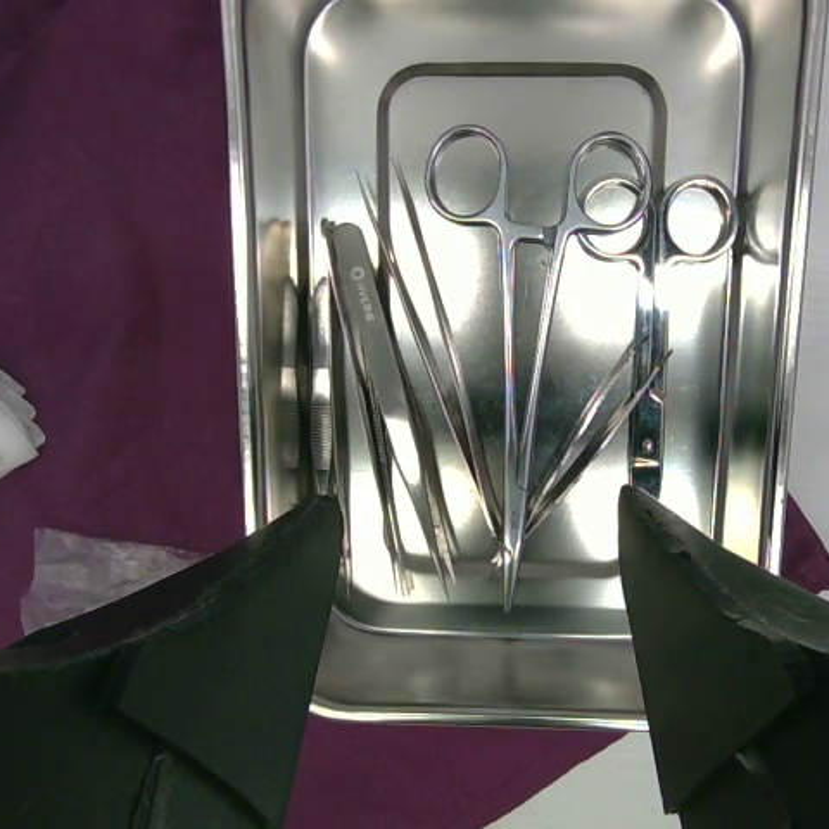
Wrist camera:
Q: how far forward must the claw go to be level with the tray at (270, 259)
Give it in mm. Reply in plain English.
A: The tray at (270, 259) is 89 mm ahead.
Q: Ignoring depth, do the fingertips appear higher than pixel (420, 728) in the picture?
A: Yes.
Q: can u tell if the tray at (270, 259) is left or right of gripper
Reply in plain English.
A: Hmm, left.
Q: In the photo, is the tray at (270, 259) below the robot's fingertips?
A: No.
